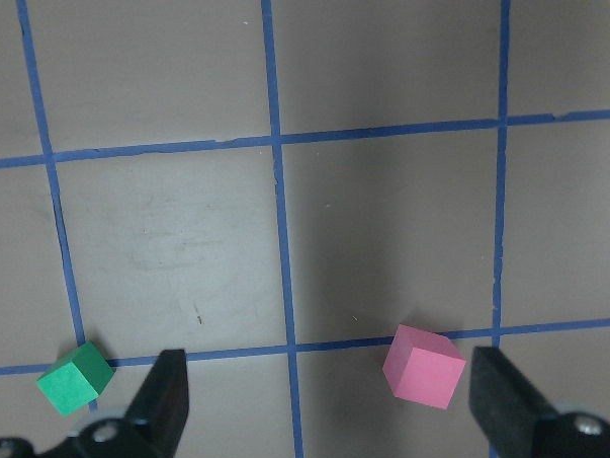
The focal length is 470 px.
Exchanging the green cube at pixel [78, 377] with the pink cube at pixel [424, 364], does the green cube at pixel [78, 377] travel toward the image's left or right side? right
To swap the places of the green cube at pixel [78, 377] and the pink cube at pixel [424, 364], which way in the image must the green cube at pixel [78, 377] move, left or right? right
